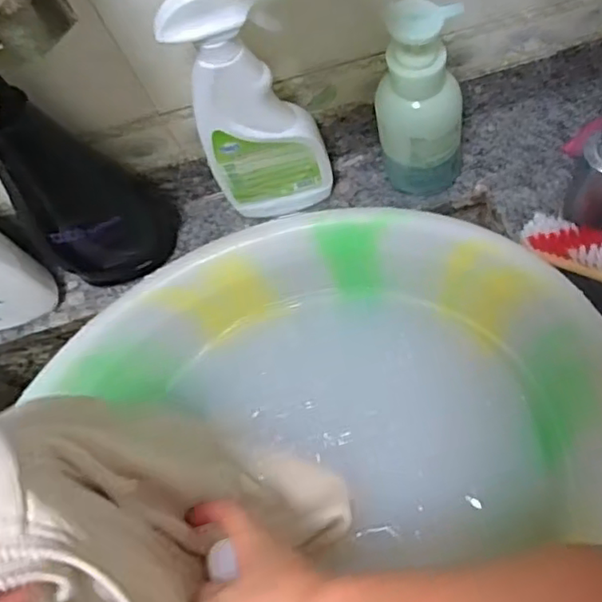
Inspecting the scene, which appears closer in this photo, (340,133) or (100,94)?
(100,94)

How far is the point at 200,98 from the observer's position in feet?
1.580

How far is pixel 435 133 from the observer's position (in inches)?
20.21

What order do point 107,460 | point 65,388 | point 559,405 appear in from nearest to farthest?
point 107,460 < point 559,405 < point 65,388

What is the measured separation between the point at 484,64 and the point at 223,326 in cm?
35.3

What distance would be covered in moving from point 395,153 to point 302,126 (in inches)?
3.37

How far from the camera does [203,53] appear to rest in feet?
1.451

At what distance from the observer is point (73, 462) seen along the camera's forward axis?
37.5 cm

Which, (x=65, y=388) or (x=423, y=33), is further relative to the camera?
(x=65, y=388)

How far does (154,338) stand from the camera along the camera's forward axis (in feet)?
1.995

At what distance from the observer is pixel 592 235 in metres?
0.498

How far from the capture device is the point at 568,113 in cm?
60.8

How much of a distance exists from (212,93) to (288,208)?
0.164m

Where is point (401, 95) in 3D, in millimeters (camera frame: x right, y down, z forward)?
(84, -172, 500)

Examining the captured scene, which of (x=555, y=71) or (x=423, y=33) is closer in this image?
(x=423, y=33)

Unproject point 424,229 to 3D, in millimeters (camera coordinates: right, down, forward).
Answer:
(115, -67, 560)

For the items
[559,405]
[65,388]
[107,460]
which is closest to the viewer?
[107,460]

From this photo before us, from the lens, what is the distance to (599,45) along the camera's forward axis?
57.3 centimetres

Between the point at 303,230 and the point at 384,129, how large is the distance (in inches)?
4.75

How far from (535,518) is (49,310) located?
1.507 feet

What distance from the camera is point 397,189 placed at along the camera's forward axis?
60.3 centimetres

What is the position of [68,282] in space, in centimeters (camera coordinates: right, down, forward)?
(-21.0, -2.3, 64.4)

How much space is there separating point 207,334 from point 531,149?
0.368 m
